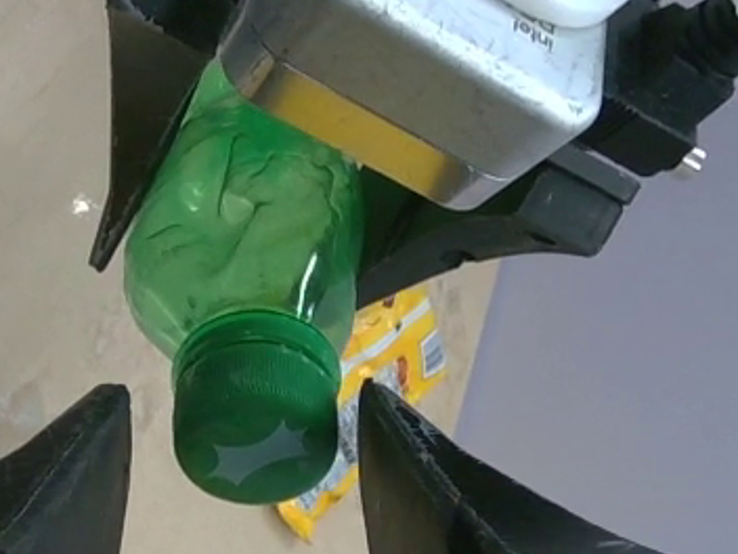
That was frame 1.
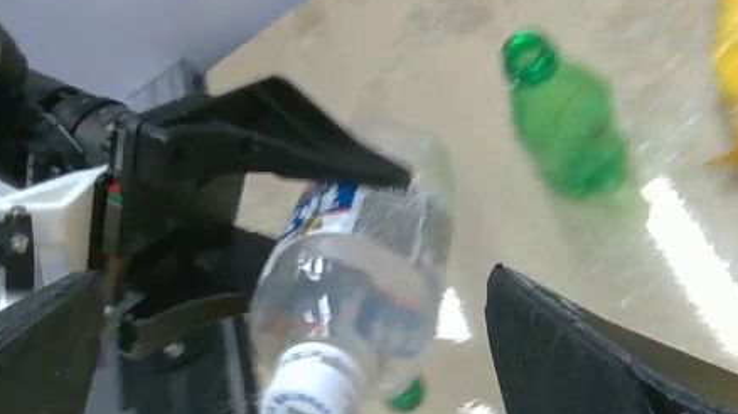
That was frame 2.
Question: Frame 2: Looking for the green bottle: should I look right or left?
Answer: right

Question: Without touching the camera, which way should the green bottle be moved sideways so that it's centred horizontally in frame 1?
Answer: right

